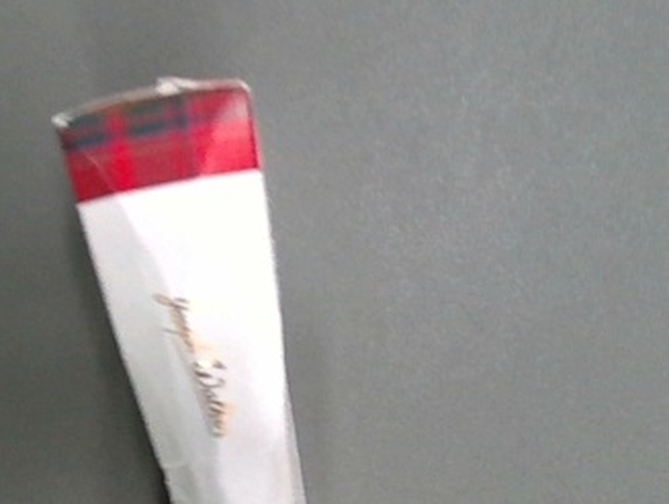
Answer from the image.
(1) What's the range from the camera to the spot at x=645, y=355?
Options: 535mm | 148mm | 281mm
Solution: 281mm
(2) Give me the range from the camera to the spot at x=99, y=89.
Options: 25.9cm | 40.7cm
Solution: 25.9cm
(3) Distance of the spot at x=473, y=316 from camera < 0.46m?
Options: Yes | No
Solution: Yes
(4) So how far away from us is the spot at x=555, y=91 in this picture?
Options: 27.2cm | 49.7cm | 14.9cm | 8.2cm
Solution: 27.2cm
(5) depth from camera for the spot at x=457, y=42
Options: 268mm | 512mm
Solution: 268mm
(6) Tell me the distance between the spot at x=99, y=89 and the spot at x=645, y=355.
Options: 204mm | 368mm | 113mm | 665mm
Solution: 204mm
